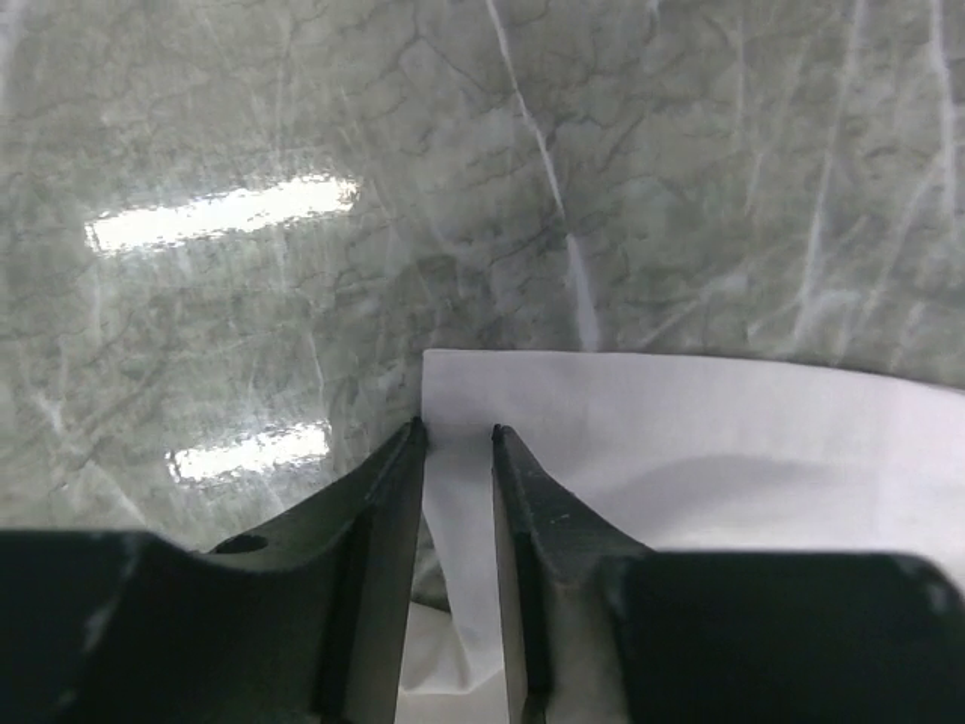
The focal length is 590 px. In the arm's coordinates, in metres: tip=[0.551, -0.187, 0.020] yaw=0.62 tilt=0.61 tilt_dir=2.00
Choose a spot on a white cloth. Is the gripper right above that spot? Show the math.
White cloth: at (691, 451)
Where the gripper would land: (455, 429)
Gap right in the picture ≈ 0.064 m
Gap up in the picture ≈ -0.008 m
Picture right, in the arm's axes = (cos(yaw), sin(yaw)) = (cos(0.62), sin(0.62)) = (0.814, 0.581)
Picture up, in the arm's axes = (-sin(yaw), cos(yaw)) = (-0.581, 0.814)
Move = gap right * picture right + gap up * picture up = 0.064 * (0.814, 0.581) + (-0.008) * (-0.581, 0.814) = (0.057, 0.031) m
Goal = tip + move = (0.551, -0.187) + (0.057, 0.031) = (0.608, -0.156) m
Length of the move = sqrt(0.057^2 + 0.031^2) = 0.065 m
Lined up (within 0.02 m)? 0.065 >= 0.02, so no
